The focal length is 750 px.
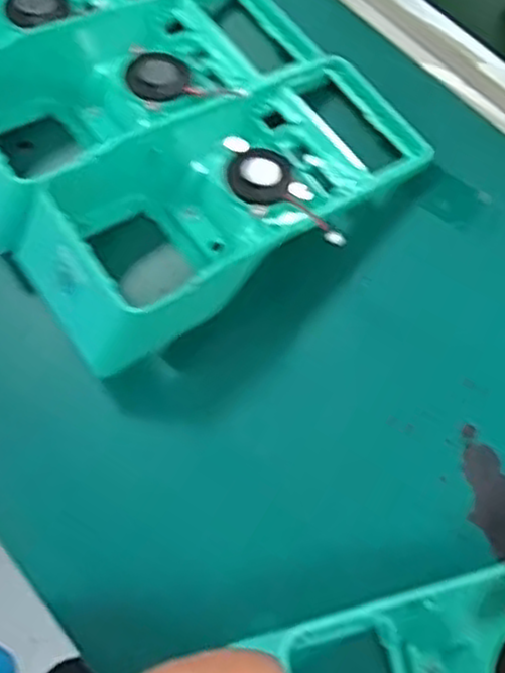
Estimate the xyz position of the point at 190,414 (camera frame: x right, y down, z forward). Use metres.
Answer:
(-0.027, 0.033, 0.349)

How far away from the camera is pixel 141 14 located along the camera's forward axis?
14.91 inches

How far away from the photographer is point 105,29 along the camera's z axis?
0.381 meters

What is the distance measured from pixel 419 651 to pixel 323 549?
5.4 centimetres

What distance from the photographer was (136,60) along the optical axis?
0.380 meters

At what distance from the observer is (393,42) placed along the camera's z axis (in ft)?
1.276

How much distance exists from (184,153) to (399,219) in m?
0.109

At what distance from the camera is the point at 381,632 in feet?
0.998

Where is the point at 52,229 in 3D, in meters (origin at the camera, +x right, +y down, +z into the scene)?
(-0.082, -0.047, 0.321)

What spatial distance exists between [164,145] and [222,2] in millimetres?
113

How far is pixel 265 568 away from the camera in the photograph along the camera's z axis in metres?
0.321

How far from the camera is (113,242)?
376mm

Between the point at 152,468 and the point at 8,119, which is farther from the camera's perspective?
the point at 8,119

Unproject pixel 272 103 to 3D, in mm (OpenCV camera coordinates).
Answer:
(10, -118, 364)

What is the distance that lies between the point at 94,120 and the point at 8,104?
0.138 ft

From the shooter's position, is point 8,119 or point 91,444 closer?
point 91,444

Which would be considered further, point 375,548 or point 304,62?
point 304,62

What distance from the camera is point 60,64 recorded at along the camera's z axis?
38.5 centimetres

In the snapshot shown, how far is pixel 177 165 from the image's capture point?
0.363m

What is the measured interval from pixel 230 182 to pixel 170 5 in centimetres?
11.4

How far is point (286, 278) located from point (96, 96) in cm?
14.0
